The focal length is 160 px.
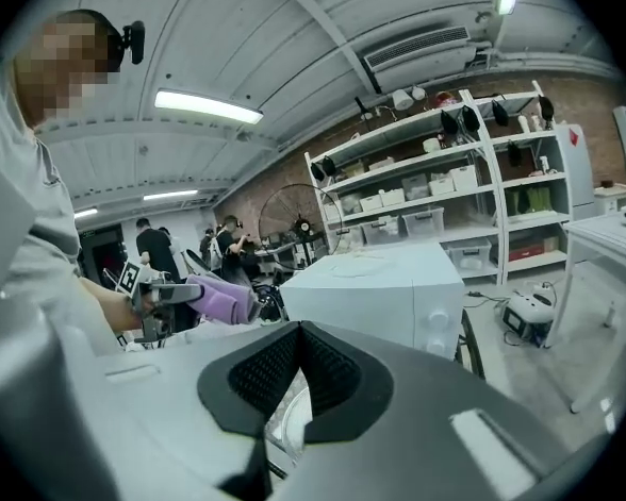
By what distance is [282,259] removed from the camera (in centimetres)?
321.2

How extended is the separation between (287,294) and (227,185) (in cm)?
474.5

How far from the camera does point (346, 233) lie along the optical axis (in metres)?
1.963

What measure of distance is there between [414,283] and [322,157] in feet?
6.558

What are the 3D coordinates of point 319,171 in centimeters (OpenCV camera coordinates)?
(9.5, -99.2, 188.8)

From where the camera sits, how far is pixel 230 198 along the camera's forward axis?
435.0 cm

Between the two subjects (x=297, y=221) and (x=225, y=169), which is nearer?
(x=297, y=221)

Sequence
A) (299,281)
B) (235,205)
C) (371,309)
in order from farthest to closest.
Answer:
(235,205) > (299,281) > (371,309)

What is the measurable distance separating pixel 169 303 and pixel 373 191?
249.0cm

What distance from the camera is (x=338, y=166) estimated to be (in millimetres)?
2365

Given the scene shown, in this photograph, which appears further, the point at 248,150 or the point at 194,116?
the point at 248,150

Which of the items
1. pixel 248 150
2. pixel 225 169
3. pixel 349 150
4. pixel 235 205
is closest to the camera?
pixel 349 150

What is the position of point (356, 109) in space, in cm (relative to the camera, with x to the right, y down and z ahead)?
(67.1, -208.0, 185.6)

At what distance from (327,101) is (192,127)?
2052mm

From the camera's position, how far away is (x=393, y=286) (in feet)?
0.944

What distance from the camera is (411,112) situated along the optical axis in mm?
1387

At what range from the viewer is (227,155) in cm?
281.3

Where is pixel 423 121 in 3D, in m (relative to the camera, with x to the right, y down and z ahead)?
(1.194, -1.343, 1.228)

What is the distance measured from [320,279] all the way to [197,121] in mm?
2736

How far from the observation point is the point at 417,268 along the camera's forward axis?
32.7 cm

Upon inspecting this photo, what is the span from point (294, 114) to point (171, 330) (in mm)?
3051

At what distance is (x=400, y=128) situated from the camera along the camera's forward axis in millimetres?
1357

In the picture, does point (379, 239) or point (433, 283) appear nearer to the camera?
point (433, 283)
